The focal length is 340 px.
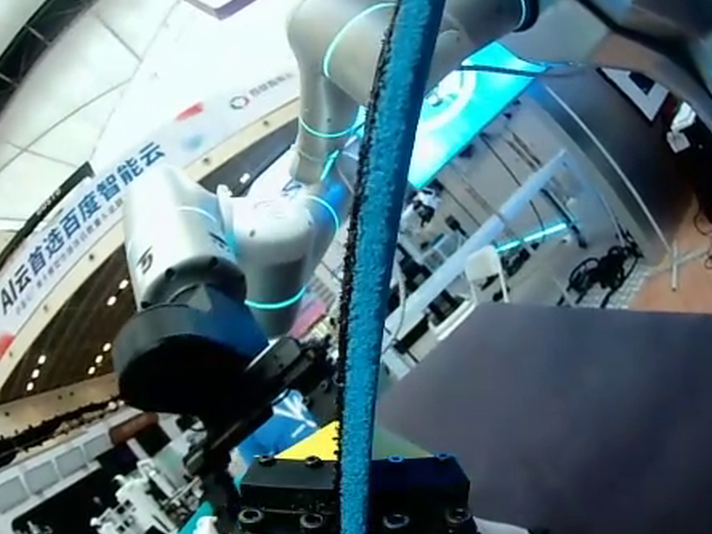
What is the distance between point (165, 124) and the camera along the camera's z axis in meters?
6.12

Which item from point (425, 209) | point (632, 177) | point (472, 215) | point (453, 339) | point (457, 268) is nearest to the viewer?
point (453, 339)

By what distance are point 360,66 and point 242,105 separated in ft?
23.51

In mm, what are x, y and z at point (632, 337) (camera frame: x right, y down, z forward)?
(325, 75, 294)

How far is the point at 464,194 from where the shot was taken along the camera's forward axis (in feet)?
15.39

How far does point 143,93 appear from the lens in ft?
17.36

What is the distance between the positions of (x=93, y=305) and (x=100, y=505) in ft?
14.10

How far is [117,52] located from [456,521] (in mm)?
7561

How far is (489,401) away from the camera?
0.47 metres

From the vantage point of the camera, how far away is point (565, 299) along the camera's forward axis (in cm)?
214.7

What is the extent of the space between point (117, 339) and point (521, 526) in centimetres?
34.9

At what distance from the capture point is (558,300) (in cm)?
222.3

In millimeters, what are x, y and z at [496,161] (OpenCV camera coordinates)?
(1655, -1281, 3659)

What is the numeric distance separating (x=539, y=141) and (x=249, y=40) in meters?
5.63

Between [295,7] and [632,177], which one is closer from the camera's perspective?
[295,7]

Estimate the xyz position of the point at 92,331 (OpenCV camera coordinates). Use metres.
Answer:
(-6.155, 1.352, 6.046)

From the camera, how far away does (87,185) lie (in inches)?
242.51

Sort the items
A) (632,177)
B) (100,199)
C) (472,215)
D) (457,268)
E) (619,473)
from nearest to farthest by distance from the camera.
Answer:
(619,473) → (632,177) → (457,268) → (472,215) → (100,199)

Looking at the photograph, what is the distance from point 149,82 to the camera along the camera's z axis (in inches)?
203.77

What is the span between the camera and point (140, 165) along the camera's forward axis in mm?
6725

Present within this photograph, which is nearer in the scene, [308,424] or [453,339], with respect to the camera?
[453,339]

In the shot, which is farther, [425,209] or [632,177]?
[425,209]

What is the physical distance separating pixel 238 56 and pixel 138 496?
27.108ft
